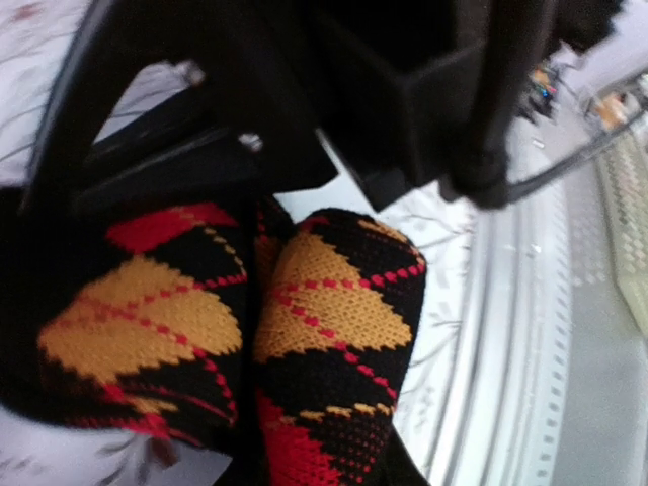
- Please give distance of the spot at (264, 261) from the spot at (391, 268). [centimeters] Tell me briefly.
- It's about 3.4 centimeters.
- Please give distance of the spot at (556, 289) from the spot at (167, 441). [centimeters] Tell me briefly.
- It's about 25.1 centimeters.
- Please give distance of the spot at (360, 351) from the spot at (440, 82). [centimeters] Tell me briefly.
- It's about 5.4 centimeters.
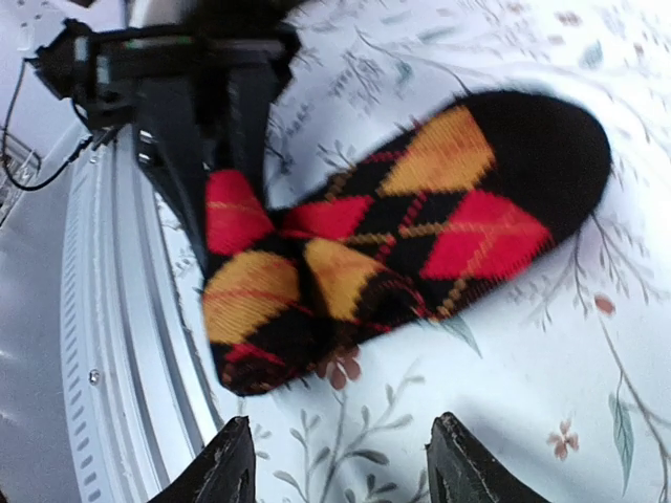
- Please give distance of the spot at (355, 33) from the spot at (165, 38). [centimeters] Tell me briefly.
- It's about 15.8 centimeters.
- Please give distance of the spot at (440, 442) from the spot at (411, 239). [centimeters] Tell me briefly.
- It's about 6.5 centimeters.
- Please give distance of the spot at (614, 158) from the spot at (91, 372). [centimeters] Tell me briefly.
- It's about 28.7 centimeters.
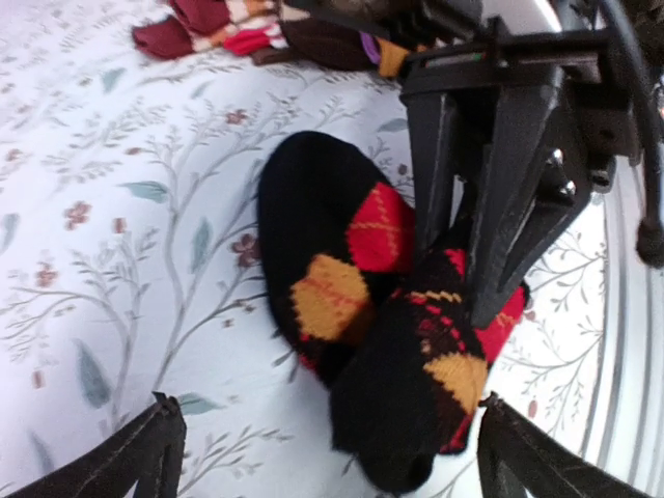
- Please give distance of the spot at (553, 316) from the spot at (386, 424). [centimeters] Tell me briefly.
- It's about 12.4 centimeters.
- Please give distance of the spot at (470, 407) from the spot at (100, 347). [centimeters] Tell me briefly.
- It's about 14.0 centimeters.
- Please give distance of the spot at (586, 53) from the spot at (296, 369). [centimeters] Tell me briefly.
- It's about 15.2 centimeters.
